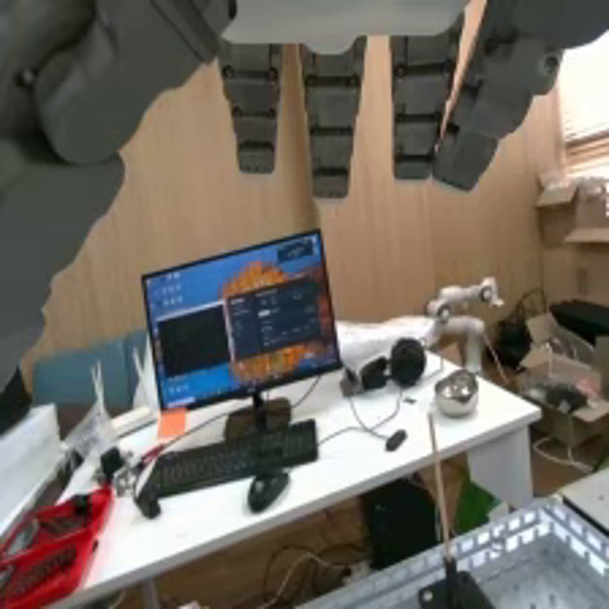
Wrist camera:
<question>What's the depth to the spot at (504, 373)?</question>
<answer>306 centimeters</answer>
<question>checking depth order, the spot at (553, 566) or the wood-panelled wall near (178, 237) nearer the camera?</question>
<answer>the spot at (553, 566)</answer>
<question>how far away is the monitor near (205, 343) from the camera in this shot</question>
<answer>111 centimeters</answer>
